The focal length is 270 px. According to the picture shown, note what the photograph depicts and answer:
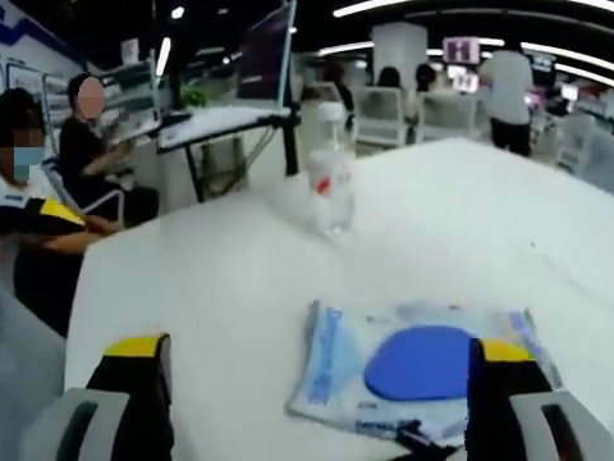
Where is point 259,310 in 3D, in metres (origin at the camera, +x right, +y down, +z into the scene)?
(-0.050, 0.083, 0.270)

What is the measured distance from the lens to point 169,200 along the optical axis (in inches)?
62.31

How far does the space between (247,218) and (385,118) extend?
1992 millimetres

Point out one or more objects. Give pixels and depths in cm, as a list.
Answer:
- bottle (331, 183): 33.2 cm
- pack (418, 363): 18.6 cm

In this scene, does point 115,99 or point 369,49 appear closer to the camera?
point 115,99

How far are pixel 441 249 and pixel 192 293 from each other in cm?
32.0

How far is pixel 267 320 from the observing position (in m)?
0.259

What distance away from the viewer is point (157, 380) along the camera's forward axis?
7.2 centimetres

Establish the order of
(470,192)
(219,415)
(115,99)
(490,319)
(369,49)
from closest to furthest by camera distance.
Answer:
(219,415), (490,319), (470,192), (115,99), (369,49)

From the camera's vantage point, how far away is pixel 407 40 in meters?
3.912

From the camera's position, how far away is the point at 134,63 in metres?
3.082

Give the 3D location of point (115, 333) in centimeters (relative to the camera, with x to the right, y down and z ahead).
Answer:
(-21.9, 12.0, 23.7)

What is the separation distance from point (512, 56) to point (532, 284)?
2.552 meters

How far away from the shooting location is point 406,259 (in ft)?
1.055

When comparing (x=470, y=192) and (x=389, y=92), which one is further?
(x=389, y=92)

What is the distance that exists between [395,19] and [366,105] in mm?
3540

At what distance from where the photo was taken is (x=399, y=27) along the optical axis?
12.559 feet

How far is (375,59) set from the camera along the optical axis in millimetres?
4409
